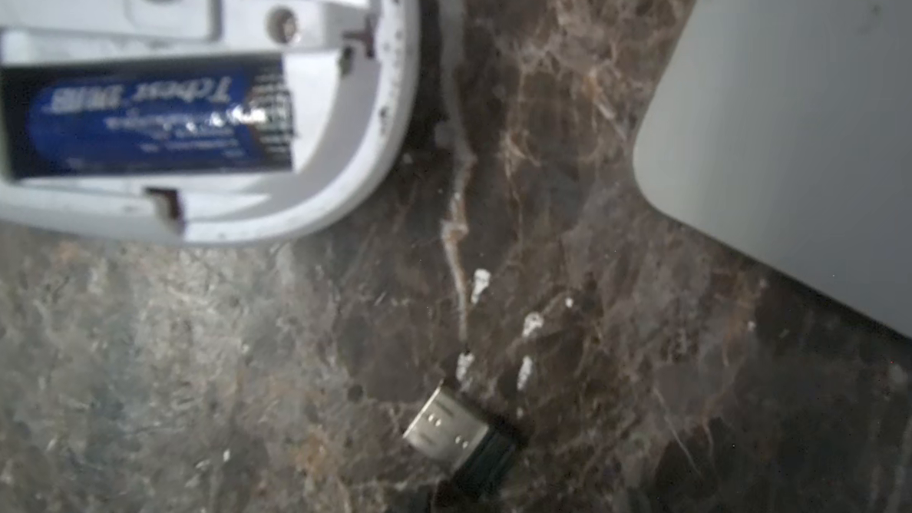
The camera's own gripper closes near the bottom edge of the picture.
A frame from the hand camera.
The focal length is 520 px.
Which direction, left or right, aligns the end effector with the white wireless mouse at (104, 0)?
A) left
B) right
A
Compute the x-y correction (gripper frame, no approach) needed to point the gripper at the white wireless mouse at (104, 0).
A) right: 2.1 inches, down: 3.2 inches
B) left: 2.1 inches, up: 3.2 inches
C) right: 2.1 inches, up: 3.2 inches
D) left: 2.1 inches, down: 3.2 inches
B
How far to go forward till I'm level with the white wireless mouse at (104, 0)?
0.3 inches.
